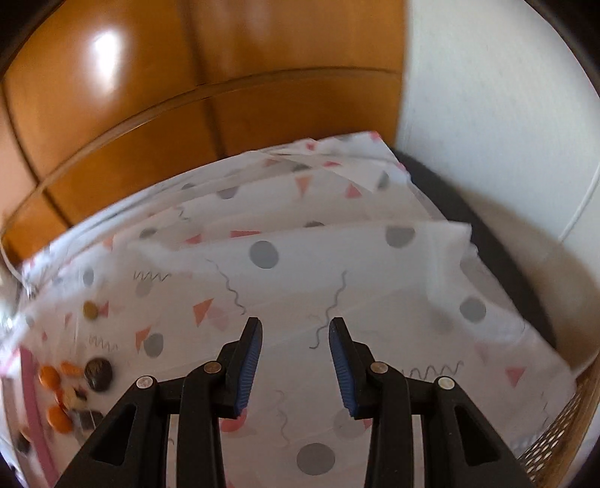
camera to the point at <159, 189> distance pls
Measure in cm. Leave out the unit. 35.5
How much depth separates the point at <290, 381> from the point at <206, 161> (cm)? Leave out the unit. 18.7
need distance the point at <200, 191> to the point at <396, 100>
Measure in cm. Leave out the unit. 44.6
What distance is there between the point at <449, 355> and the point at <405, 145> (cm)? Leave out the unit. 46.7
